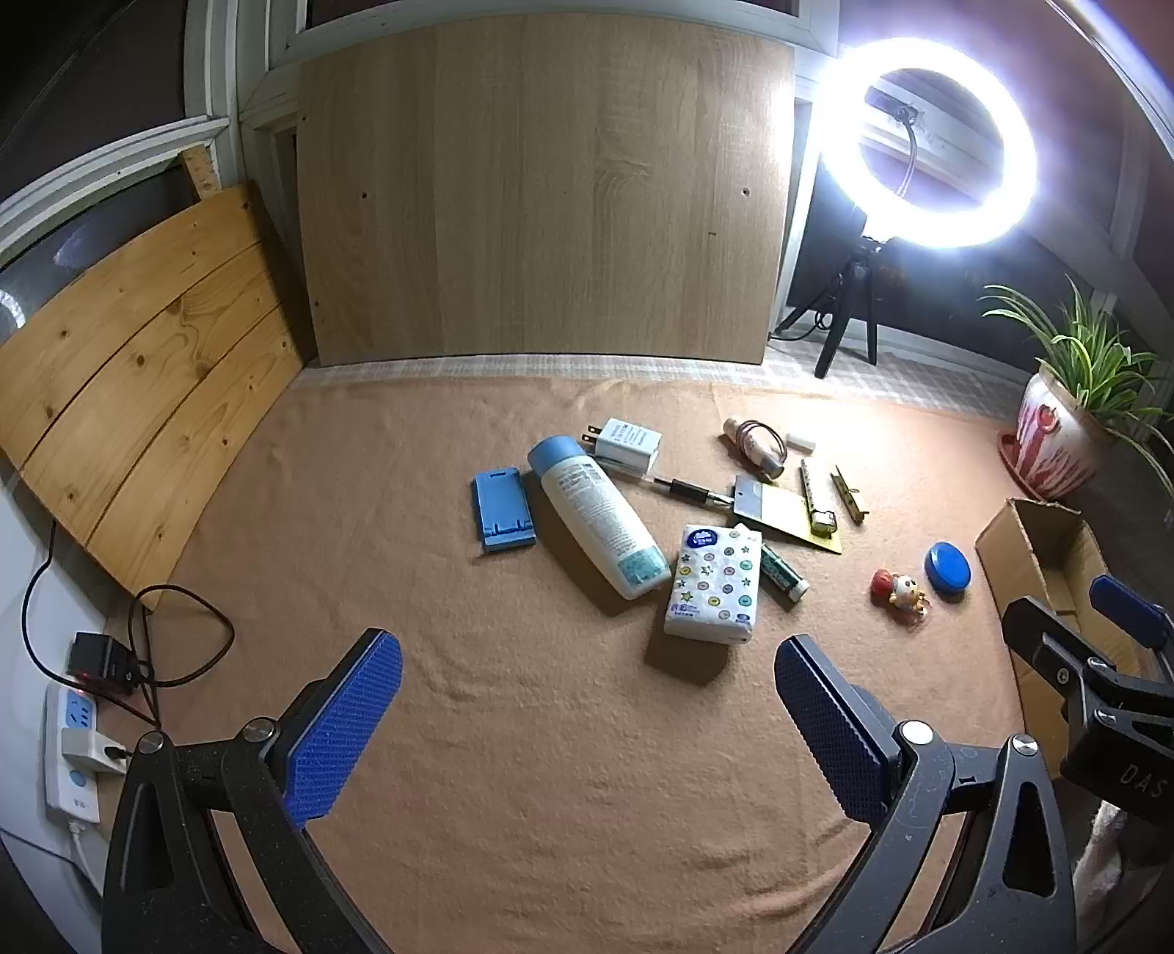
To grasp the blue phone stand, the gripper must open about 44 millimeters.
When the tissue pack and the pen are compared by camera distance, the farther is the pen.
The photo places the blue round tin at a depth of 304 millimeters.
Measured in 3D, the distance from the tissue pack at pixel x=714, y=584 to the white charger at pixel x=626, y=442 is 148 millimeters.
In camera coordinates, the blue phone stand has a depth of 353 millimeters.
